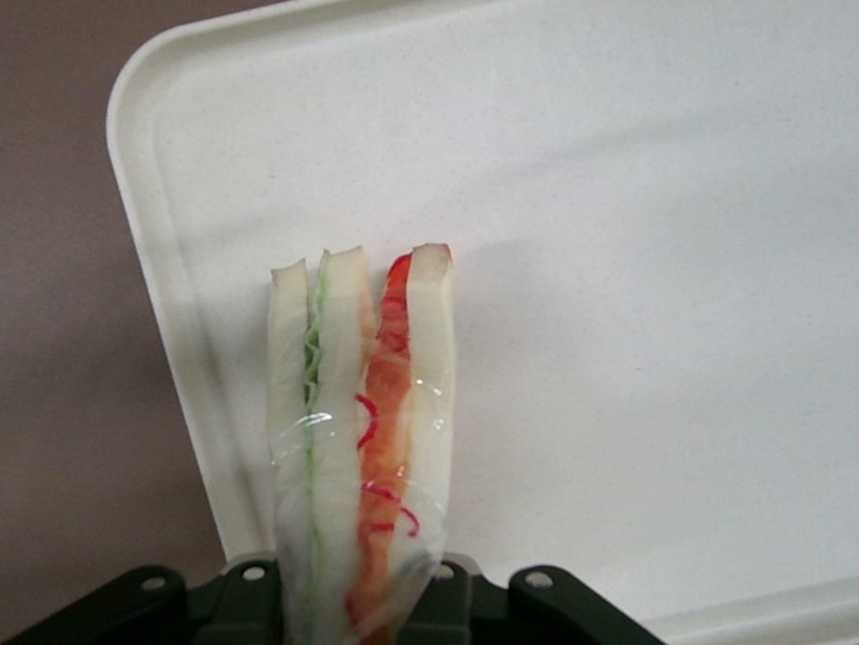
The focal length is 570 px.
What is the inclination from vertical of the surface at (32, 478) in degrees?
around 90 degrees
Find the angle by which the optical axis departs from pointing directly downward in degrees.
around 7 degrees
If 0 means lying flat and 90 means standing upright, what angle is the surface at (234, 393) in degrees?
around 2 degrees
